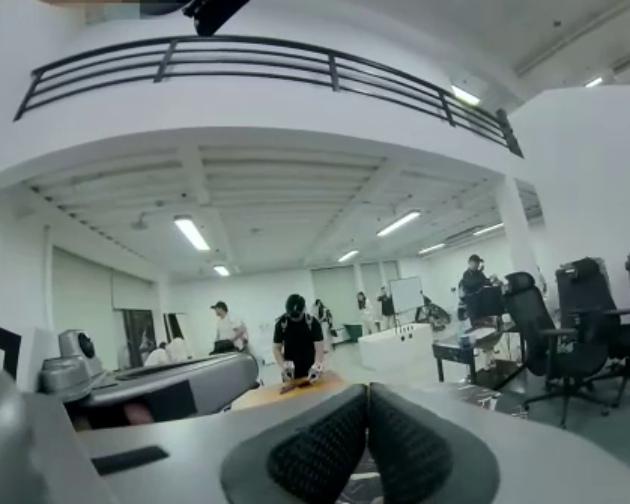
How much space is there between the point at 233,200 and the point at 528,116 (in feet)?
14.245

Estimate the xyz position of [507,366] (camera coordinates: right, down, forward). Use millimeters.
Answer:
(2138, 1300, 1793)

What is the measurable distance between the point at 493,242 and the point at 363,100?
429.0 centimetres

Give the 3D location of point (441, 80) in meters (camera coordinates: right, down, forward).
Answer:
(1.545, -2.370, 2.380)

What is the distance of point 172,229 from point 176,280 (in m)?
2.502

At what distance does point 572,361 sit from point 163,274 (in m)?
6.859

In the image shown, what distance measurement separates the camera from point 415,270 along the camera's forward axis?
4.930 meters

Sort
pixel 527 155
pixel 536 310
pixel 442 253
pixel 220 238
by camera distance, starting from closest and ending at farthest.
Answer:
1. pixel 536 310
2. pixel 527 155
3. pixel 220 238
4. pixel 442 253

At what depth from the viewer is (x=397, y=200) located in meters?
3.386

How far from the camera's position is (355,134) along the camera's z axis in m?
1.751

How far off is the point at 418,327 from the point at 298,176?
368.0cm

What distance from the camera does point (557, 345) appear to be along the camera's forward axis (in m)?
0.890

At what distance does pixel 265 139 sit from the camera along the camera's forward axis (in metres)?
1.687

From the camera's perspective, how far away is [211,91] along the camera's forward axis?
4.888 ft

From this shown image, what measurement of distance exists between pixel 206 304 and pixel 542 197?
6.973 m

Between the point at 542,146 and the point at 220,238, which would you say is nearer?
the point at 542,146

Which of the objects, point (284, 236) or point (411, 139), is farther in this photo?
point (284, 236)

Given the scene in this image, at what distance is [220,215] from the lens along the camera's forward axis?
321.6cm

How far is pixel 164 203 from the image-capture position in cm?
264.6

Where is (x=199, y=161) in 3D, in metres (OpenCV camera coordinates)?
(-1.058, -0.808, 1.984)

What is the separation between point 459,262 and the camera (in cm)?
439.8

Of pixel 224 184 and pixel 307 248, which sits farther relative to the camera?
pixel 307 248

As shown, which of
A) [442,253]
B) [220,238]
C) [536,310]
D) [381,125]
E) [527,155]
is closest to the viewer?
[536,310]
